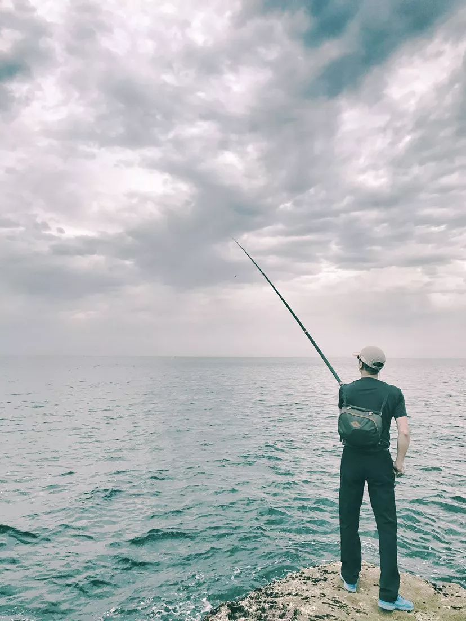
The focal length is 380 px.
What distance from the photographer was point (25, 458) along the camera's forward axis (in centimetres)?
1723

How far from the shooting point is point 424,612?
15.6 feet

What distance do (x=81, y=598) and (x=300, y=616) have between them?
171 inches

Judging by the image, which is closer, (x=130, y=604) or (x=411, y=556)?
(x=130, y=604)

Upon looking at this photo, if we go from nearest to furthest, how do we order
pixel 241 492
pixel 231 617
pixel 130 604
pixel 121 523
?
1. pixel 231 617
2. pixel 130 604
3. pixel 121 523
4. pixel 241 492

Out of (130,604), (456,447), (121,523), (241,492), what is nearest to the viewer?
(130,604)

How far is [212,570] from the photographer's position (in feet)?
24.4

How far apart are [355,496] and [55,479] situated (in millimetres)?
12658

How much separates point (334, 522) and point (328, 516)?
0.40m

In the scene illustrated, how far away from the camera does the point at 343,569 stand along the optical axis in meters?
5.29

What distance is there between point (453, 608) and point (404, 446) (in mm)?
2264

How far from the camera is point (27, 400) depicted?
147ft

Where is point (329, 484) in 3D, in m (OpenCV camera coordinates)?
(3.25, 5.86, 12.73)

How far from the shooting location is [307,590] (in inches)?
208

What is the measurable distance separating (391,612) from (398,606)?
13 cm

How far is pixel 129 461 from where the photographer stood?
53.7 feet

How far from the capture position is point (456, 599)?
5.14m

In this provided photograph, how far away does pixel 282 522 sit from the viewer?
9688mm

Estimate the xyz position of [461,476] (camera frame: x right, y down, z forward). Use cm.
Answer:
(807, 586, 1338)

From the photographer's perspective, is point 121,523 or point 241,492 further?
point 241,492

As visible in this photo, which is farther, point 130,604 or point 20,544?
point 20,544

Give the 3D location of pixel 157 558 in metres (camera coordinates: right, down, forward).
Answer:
(-1.59, 5.27, 8.02)

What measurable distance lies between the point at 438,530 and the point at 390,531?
5.83 m
